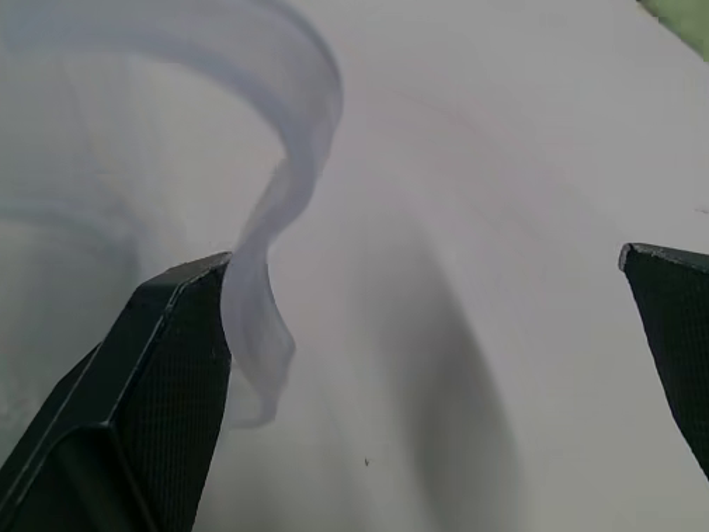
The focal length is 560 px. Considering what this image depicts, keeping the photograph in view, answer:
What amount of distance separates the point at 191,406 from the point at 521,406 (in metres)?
0.087

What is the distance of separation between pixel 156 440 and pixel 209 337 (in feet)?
0.062

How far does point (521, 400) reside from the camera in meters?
0.136

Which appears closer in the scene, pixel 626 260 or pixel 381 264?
pixel 626 260

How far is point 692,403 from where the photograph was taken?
80mm

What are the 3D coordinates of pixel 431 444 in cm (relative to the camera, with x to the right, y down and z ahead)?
(1.7, 4.0, 12.6)

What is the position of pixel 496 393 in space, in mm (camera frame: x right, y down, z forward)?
(34, 31, 136)

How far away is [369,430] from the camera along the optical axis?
0.125m

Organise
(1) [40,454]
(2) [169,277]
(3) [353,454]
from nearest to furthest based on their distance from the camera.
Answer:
(1) [40,454], (2) [169,277], (3) [353,454]

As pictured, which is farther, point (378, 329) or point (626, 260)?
point (378, 329)

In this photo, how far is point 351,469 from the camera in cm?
11.9

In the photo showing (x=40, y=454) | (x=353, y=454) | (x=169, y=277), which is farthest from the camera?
(x=353, y=454)

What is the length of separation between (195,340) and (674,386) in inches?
2.83

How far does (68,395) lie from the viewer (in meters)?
0.061

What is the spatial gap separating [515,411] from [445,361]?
2.0 centimetres

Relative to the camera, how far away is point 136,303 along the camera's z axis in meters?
0.073

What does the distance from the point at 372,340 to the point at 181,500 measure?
73 mm

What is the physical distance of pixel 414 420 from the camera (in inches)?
5.04

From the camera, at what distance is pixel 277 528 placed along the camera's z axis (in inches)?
4.33

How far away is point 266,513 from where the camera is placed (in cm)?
11.1

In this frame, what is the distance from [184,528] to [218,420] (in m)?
0.016

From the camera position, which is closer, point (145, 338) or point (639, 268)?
point (145, 338)

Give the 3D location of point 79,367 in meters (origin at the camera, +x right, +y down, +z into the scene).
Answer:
(-0.032, 0.012, 0.064)
